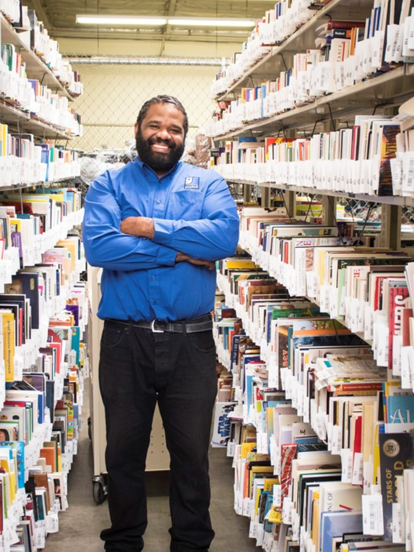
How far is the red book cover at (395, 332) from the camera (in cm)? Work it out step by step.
Edge pixels: (399, 283), (396, 375)
True size ≈ 27.9 cm
Apparent size = √((399 - 396)² + (375 - 283)²) = 92 px
Focal length ≈ 690 px
Distance from the camera = focal length · true size / apparent size = 690 · 27.9 / 92 = 209.2 cm
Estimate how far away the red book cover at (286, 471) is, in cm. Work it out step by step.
Edge pixels: (284, 444), (281, 502)
True size ≈ 26.3 cm
Apparent size = √((284 - 281)² + (502 - 444)²) = 58 px
Distance from the camera = focal length · true size / apparent size = 690 · 26.3 / 58 = 312.9 cm
